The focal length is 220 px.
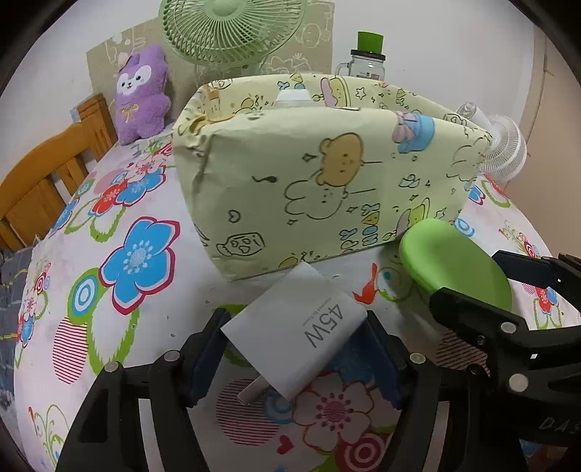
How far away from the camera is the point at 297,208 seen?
0.310 feet

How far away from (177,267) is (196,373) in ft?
0.322

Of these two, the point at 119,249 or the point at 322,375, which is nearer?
the point at 322,375

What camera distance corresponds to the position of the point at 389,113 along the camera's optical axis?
72 mm

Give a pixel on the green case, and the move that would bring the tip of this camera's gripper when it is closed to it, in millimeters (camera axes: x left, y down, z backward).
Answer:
(454,261), offset (-98, -30, 21)

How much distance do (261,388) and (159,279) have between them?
10.4 centimetres

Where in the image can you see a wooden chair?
(40, 188)

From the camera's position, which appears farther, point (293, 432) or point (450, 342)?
point (450, 342)

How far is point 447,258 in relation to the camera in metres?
0.110

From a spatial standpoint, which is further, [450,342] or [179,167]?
[450,342]

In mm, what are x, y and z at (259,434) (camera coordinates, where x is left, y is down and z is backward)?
(16, 90, -84)

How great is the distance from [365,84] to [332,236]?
0.193 meters

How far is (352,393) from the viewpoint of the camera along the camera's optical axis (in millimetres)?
97

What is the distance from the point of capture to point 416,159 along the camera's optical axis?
0.090m

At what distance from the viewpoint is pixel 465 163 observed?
103 millimetres

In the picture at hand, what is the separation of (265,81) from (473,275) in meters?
0.226

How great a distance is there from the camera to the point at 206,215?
0.280 ft

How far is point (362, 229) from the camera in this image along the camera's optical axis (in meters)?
0.124

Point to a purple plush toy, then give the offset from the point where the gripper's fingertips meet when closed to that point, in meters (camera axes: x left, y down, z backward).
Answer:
(141,94), offset (0.292, -0.342, -0.141)

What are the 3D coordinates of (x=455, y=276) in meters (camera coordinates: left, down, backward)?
(-0.092, 0.013, -0.100)
